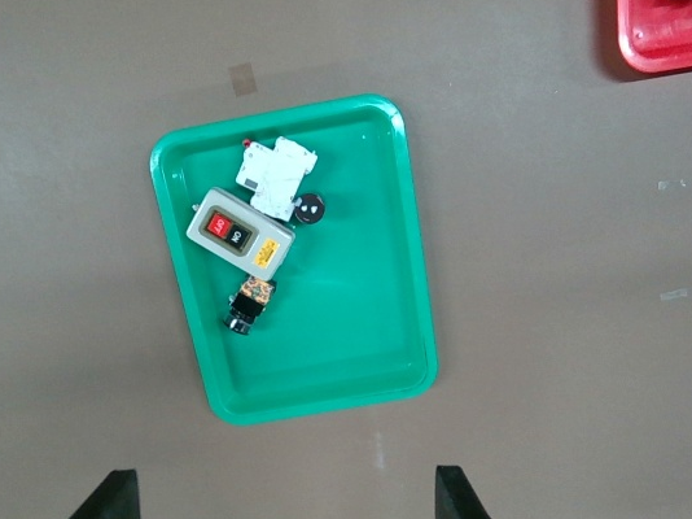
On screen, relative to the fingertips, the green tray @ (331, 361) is higher.
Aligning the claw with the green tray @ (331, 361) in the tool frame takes 21 mm right and 62 mm down.
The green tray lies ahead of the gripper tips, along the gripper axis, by 423 mm.
